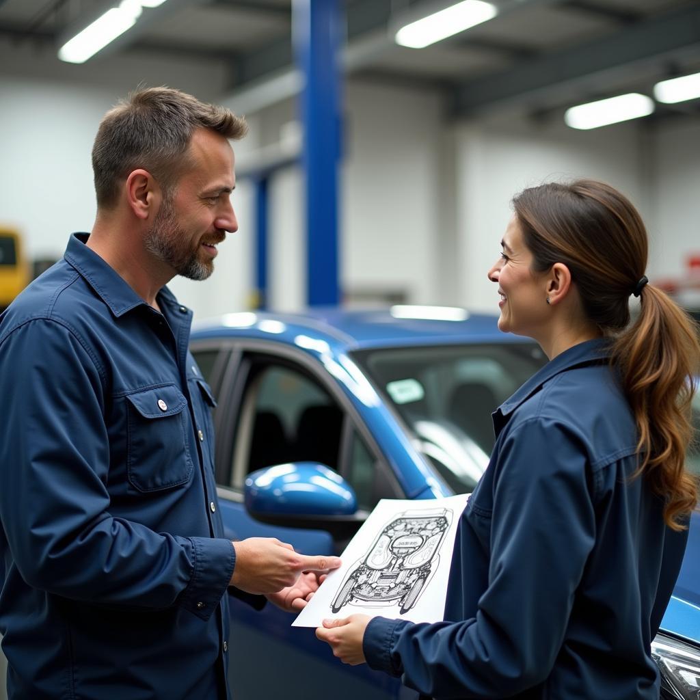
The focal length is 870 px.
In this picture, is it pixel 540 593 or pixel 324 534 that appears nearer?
pixel 540 593

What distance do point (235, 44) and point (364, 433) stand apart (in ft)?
36.3

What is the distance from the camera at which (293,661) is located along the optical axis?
2.06 m

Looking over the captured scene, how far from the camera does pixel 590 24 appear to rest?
455 inches

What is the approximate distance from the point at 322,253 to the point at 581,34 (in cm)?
721

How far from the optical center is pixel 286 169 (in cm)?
895

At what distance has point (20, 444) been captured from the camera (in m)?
1.30

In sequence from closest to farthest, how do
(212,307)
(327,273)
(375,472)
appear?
(375,472)
(327,273)
(212,307)

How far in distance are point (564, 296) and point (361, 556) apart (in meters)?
0.61

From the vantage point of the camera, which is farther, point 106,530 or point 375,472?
point 375,472

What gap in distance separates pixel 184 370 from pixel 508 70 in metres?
12.5

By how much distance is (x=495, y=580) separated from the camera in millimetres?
1144

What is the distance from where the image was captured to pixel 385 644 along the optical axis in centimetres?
128

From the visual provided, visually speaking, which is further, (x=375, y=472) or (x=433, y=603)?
(x=375, y=472)

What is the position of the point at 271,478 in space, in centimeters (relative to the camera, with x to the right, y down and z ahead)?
(-18, 30, 202)

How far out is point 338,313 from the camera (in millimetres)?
2980

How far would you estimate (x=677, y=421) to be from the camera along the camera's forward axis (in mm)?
1246

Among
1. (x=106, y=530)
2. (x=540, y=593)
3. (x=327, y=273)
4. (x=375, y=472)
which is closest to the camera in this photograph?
(x=540, y=593)

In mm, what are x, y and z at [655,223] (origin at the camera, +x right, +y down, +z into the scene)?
(5441, -2243, 15500)

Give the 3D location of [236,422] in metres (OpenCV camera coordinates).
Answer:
(-0.36, 0.23, 2.79)

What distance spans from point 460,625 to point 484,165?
1364cm

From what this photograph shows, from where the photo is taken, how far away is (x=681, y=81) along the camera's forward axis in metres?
11.4

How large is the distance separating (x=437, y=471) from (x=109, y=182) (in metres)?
1.02
